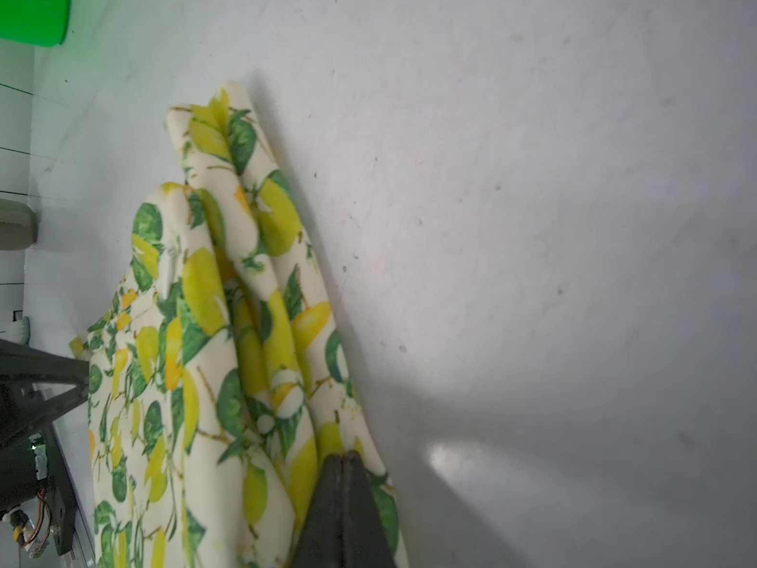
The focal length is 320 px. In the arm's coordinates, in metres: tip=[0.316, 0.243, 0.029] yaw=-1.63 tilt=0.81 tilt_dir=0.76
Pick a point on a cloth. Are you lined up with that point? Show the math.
Cloth: at (224, 405)
Spot straight below the gripper: (367, 449)
Error right in the picture ≈ -0.016 m
Error up in the picture ≈ 0.020 m
Picture right, in the arm's axes = (cos(yaw), sin(yaw)) = (cos(-1.63), sin(-1.63)) = (-0.059, -0.998)
Picture up, in the arm's axes = (-sin(yaw), cos(yaw)) = (0.998, -0.059)
Move = error right · picture right + error up · picture up = -0.016 · (-0.059, -0.998) + 0.020 · (0.998, -0.059) = (0.021, 0.015) m
New position = tip + move = (0.316, 0.243) + (0.021, 0.015) = (0.337, 0.258) m
Length of the move = √(0.021² + 0.015²) = 0.026 m
Lined up (within 0.02 m)? 0.026 ≥ 0.02, so no
